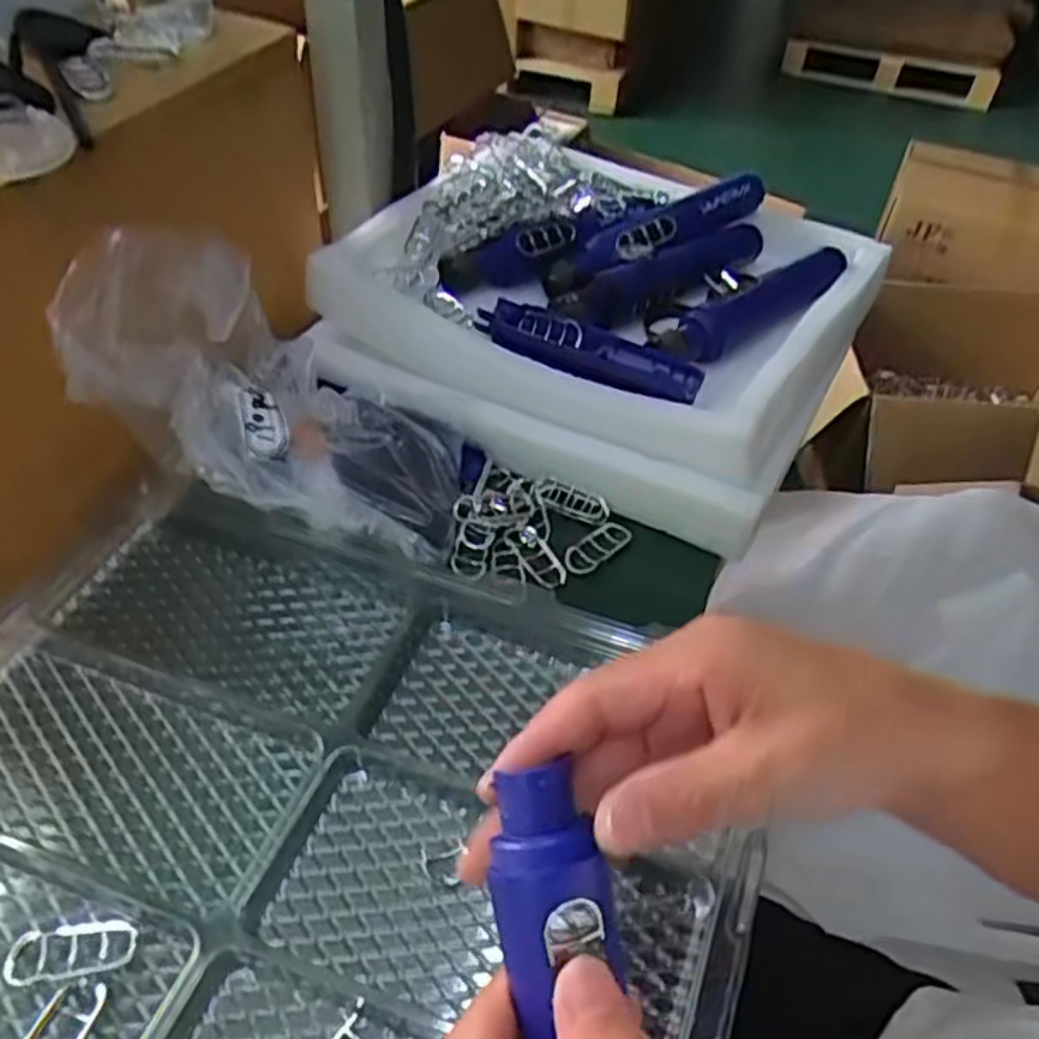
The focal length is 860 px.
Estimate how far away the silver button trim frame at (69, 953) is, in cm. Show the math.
Edges: (2, 962), (137, 940)
Physical span ≈ 6.0 cm
Apparent span = √((137 - 2)² + (962 - 940)²) = 137 px
Depth = focal length × physical span / apparent span = 860 × 6.0 / 137 = 37.7 cm
